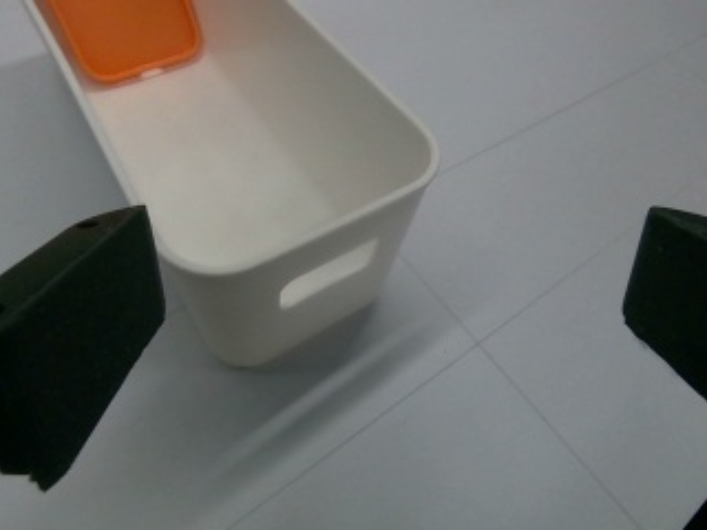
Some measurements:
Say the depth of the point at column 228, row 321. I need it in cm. It's 16.6 centimeters away.
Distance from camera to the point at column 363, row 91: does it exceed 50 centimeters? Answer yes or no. No.
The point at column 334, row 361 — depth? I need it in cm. The point at column 334, row 361 sits about 21.9 centimeters away.
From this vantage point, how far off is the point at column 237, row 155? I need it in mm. Looks like 276 millimeters.
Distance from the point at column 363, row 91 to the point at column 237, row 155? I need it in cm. About 11.5 centimeters.
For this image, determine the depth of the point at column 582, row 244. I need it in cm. It's roughly 26.8 centimeters from the lens.
